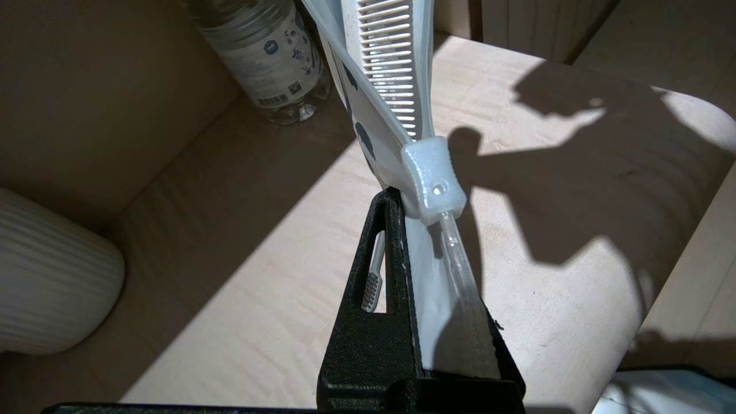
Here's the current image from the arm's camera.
Depth check: which is nearer the camera, the point at (606, 25) or the point at (134, 331)?
a. the point at (606, 25) b. the point at (134, 331)
-> b
Camera-to-point at (698, 386) range?
a. 55.0 centimeters b. 36.0 centimeters
-> a
What is the direct line distance between the point at (606, 25) and the point at (185, 348)?
a. 86.0 centimeters b. 45.3 centimeters c. 163.4 centimeters
-> c
